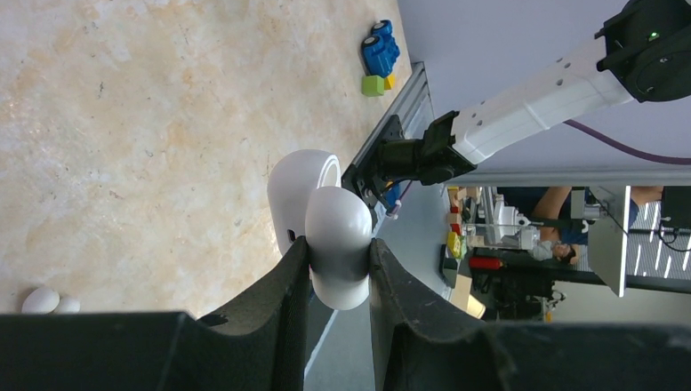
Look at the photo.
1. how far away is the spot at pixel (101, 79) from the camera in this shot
24.8 centimeters.
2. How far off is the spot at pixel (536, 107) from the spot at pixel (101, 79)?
41.8 centimeters.
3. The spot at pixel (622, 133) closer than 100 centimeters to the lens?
Yes.
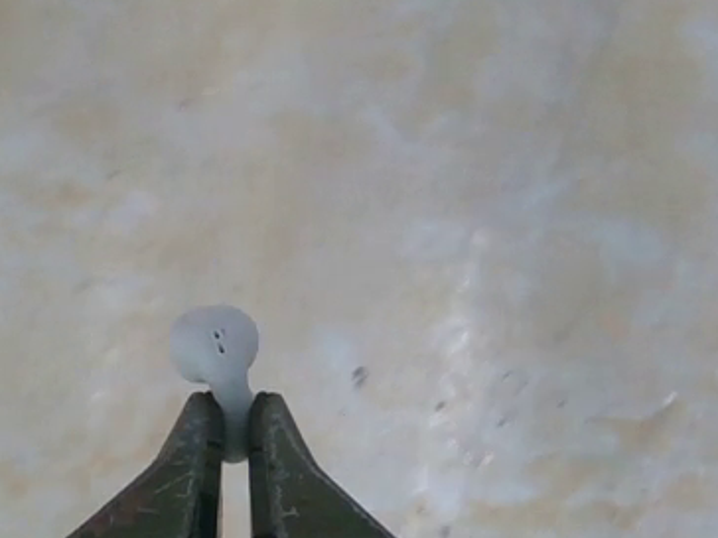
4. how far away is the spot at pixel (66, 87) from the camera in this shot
23.5 centimeters.
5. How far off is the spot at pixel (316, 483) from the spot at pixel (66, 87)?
17.4 centimeters.
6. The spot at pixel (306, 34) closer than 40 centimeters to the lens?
Yes.
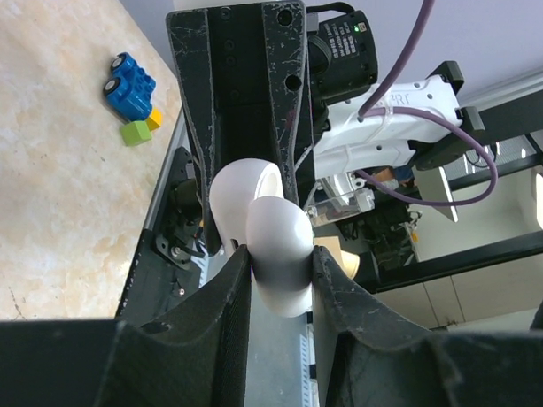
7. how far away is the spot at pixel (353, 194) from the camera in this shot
112.0 centimeters.
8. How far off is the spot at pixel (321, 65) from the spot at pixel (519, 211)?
479.2 centimeters.
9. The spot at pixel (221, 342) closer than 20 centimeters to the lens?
Yes.
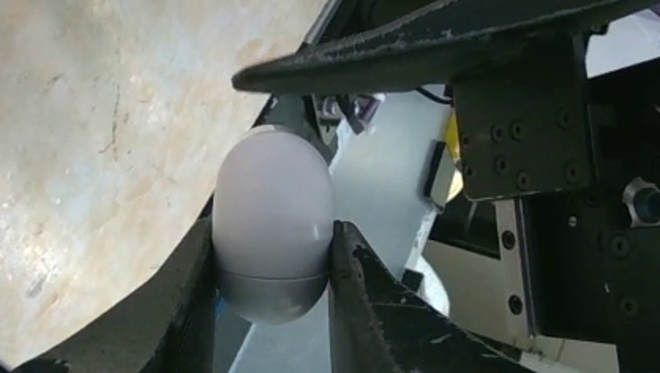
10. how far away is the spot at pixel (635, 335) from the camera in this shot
17.4 centimeters.
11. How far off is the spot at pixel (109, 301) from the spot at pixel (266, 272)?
19.3 centimeters.
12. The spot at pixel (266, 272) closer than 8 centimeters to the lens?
No.
